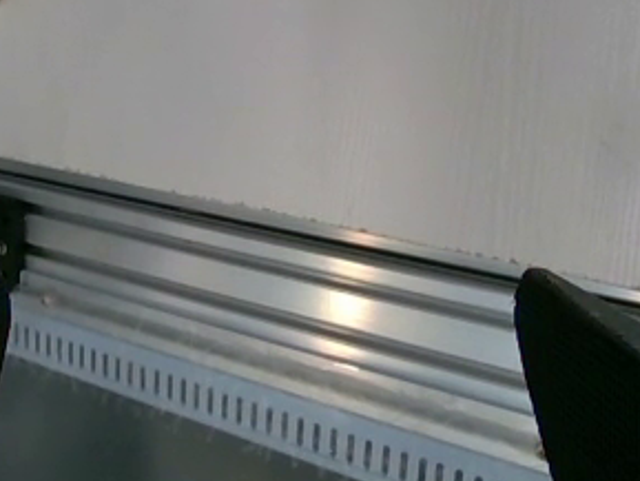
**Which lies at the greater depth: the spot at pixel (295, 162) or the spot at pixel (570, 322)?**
The more distant is the spot at pixel (295, 162).

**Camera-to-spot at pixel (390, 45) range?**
Looks like 45.2cm.

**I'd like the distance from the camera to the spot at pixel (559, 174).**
That's 42.3cm.

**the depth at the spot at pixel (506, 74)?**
Estimated at 42.6cm.

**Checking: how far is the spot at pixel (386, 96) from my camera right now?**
About 45.9cm.

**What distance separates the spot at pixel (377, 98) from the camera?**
It's 46.1cm away.

